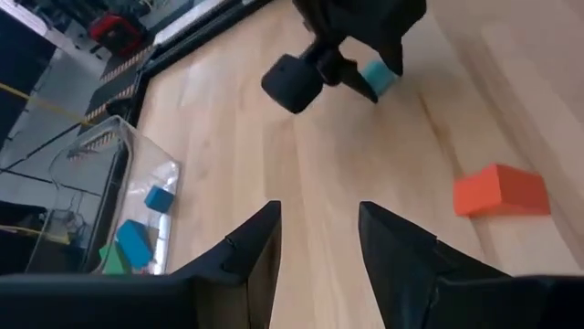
If the cyan block at pixel (159, 199) stays put and the blue half-round block at pixel (378, 74) is nudged so they separate, which way is the blue half-round block at pixel (378, 74) nudged, left or right, as the camera sees it?
right
If the cyan block at pixel (159, 199) were pushed straight toward the blue half-round block at pixel (378, 74), which way would it move from the camera's view, right or left?
right
Turn this picture through a full turn: is the green block at pixel (116, 266) then on the right or left of it?
left
